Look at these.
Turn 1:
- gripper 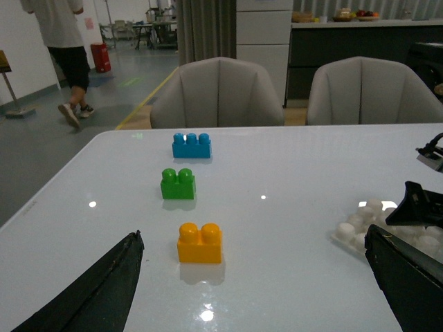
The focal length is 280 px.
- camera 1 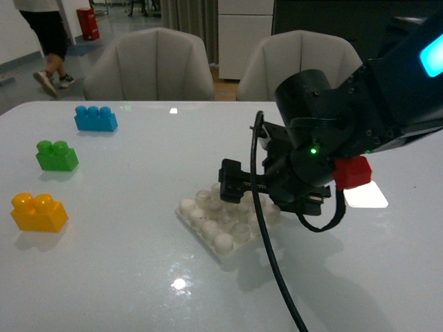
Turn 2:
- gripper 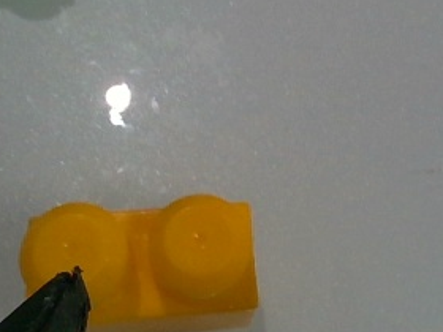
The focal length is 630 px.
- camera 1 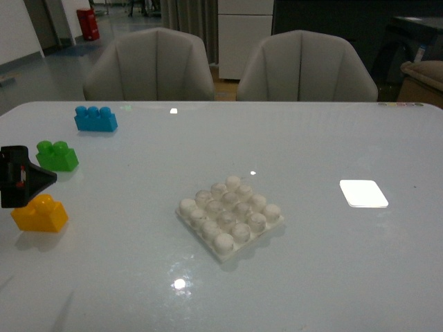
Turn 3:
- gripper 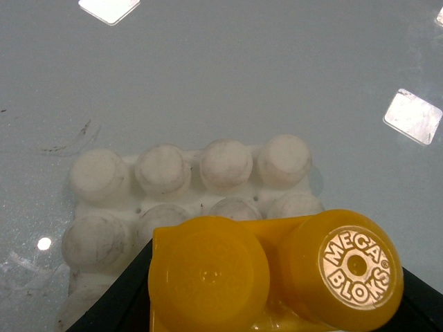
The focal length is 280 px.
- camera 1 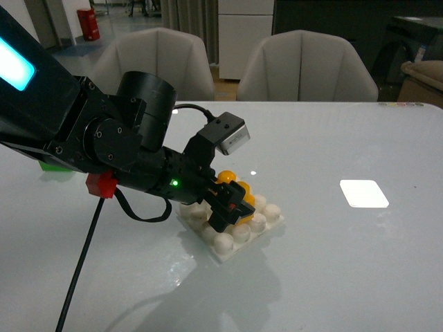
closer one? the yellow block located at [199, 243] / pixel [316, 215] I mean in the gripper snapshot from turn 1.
the yellow block located at [199, 243]
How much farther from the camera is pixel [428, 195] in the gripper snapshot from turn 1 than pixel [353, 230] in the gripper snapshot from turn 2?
145mm
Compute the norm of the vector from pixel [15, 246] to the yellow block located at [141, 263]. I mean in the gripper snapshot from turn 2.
70mm
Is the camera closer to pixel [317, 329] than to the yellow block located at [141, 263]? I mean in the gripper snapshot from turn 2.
no
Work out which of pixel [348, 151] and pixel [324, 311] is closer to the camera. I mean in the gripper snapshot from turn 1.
pixel [324, 311]
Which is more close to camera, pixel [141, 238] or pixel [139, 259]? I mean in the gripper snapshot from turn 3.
pixel [139, 259]
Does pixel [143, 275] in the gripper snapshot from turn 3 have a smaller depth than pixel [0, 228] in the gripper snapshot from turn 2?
yes
